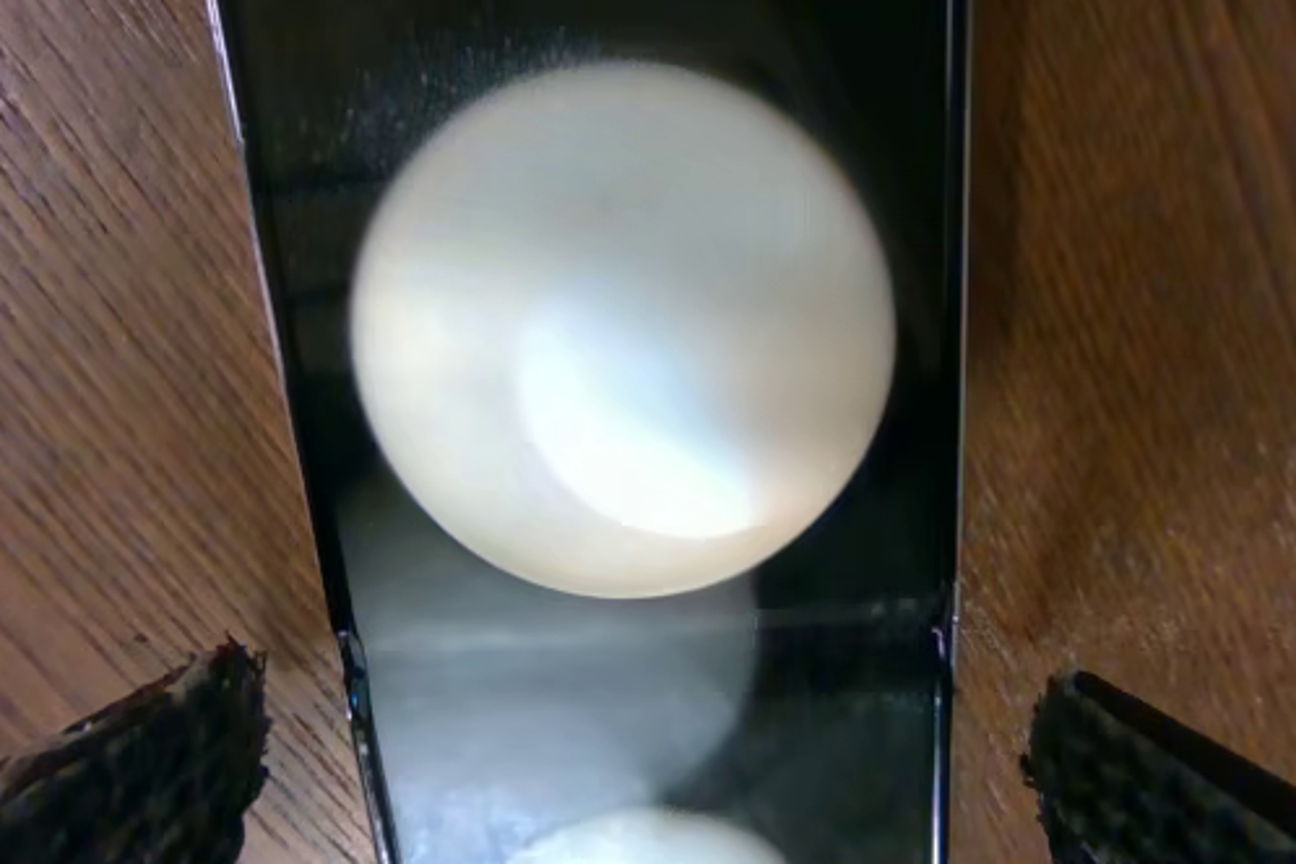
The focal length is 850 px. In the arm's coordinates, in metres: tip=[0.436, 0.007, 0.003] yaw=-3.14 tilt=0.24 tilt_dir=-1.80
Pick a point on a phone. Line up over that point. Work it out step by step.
Phone: pixel (729, 709)
Where the gripper would land: (655, 692)
Gap right in the image ≈ 0.009 m
Gap up in the image ≈ -0.002 m
Image right, in the arm's axes = (cos(yaw), sin(yaw)) = (cos(-3.14), sin(-3.14)) = (-1.000, -0.002)
Image up, in the arm's axes = (-sin(yaw), cos(yaw)) = (0.002, -1.000)
Move = gap right · image right + gap up · image up = 0.009 · (-1.000, -0.002) + (-0.002) · (0.002, -1.000) = (-0.009, 0.002) m
New position = tip + move = (0.436, 0.007) + (-0.009, 0.002) = (0.427, 0.009) m
Distance to move = √((-0.009)² + 0.002²) = 0.009 m
Already lined up (within 0.02 m)? 0.009 < 0.02, so yes
